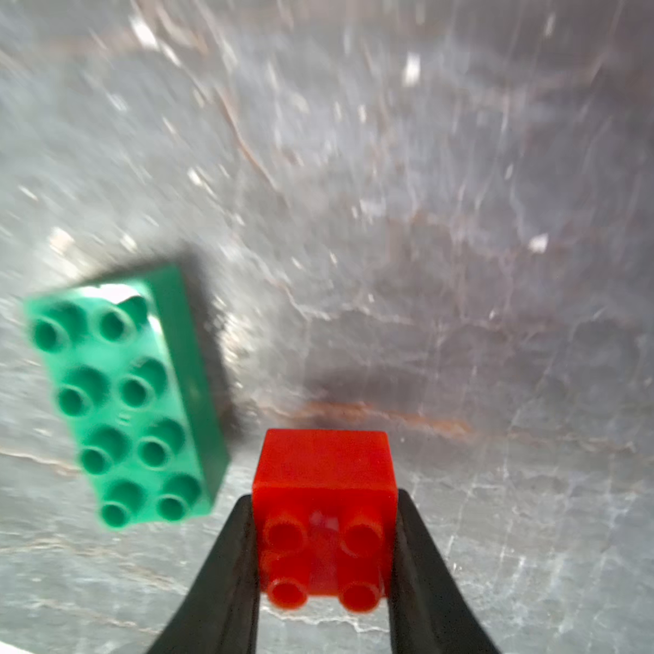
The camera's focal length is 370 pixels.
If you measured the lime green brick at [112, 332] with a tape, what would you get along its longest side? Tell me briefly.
around 5.9 centimetres
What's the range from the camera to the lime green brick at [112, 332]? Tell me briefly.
8.6 centimetres from the camera.
